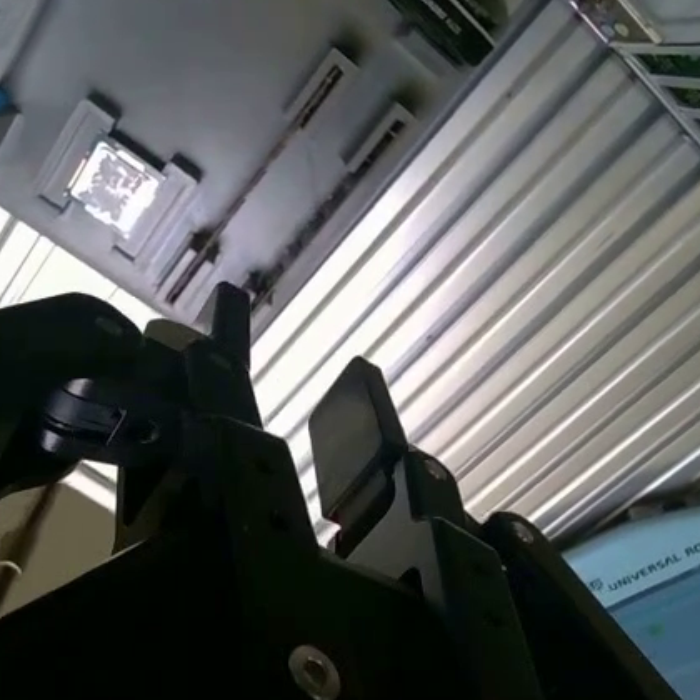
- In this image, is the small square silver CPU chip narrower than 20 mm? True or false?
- False
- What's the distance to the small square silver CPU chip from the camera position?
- Roughly 314 mm
